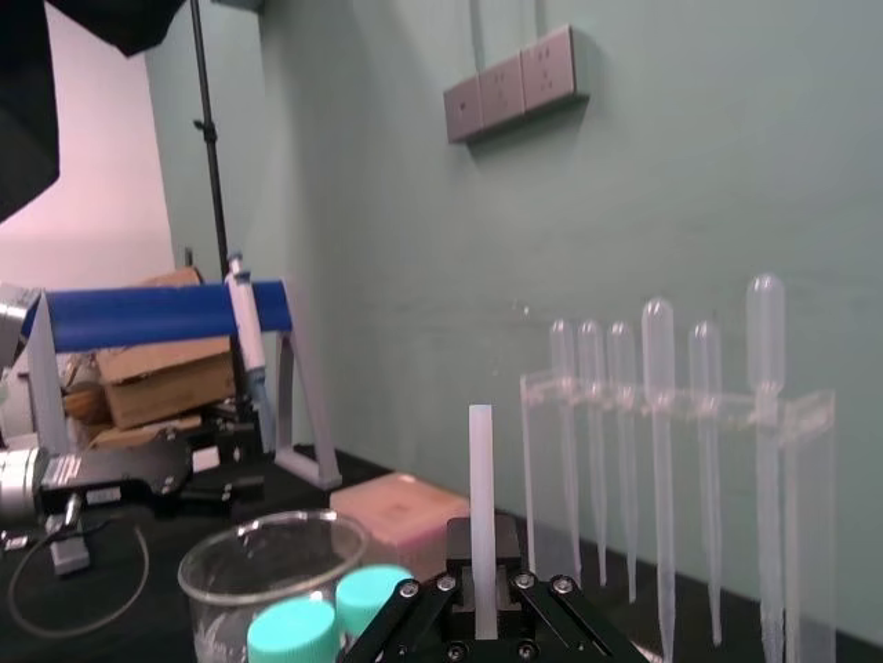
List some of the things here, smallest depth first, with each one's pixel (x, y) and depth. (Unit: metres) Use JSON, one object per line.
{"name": "clear plastic pipette", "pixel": [765, 296], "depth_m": 0.233}
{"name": "clear plastic pipette", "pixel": [704, 350], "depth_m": 0.249}
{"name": "clear plastic pipette", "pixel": [657, 326], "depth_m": 0.264}
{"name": "clear plastic pipette", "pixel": [620, 343], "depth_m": 0.287}
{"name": "clear glass beaker", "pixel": [231, 576], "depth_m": 0.300}
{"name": "clear plastic pipette", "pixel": [591, 347], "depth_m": 0.308}
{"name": "clear plastic pipette", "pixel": [562, 333], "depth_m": 0.324}
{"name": "clear acrylic rack", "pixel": [556, 404], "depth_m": 0.335}
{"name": "cardboard box", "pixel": [404, 517], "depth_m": 0.467}
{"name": "wall power socket", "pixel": [551, 73], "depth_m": 0.741}
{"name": "cardboard box", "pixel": [111, 438], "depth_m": 1.684}
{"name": "cardboard box", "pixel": [145, 383], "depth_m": 1.777}

